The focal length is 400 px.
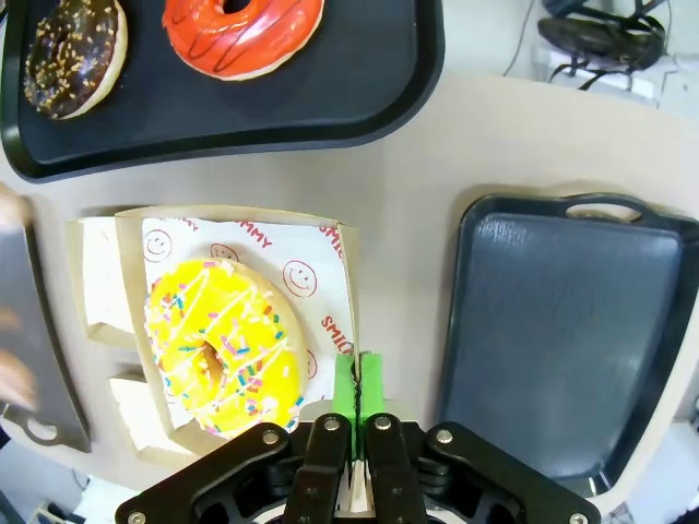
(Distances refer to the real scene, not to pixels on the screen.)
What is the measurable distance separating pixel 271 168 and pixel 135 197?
0.15 metres

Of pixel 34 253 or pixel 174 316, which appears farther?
pixel 34 253

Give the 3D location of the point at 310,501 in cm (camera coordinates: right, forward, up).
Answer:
(-0.9, 7.6, -5.0)

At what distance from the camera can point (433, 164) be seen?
32.7cm

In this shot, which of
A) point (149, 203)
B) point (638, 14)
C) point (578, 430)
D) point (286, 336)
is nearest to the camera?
point (286, 336)

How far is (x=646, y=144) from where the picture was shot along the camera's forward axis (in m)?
0.30

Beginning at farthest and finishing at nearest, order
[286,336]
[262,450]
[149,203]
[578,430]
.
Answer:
[578,430]
[149,203]
[286,336]
[262,450]

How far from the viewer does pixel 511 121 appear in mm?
308

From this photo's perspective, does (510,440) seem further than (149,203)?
Yes

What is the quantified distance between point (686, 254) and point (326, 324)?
15.94 inches

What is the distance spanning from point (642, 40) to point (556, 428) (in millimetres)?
1091

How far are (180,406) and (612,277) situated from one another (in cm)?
39.1

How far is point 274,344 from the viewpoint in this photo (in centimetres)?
15.8

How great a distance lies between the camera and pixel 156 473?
500mm

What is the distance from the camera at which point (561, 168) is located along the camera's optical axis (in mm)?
316

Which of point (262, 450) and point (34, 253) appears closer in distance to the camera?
point (262, 450)

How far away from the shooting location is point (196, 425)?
0.20 metres

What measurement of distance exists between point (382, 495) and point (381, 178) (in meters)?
0.29

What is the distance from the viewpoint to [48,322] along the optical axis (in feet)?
1.35

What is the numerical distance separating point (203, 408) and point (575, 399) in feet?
1.31

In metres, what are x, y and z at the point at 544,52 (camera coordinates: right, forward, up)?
(0.586, 0.973, 0.660)

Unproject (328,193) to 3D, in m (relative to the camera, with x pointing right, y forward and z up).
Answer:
(-0.020, 0.342, 0.068)

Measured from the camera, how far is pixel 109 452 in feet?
1.64
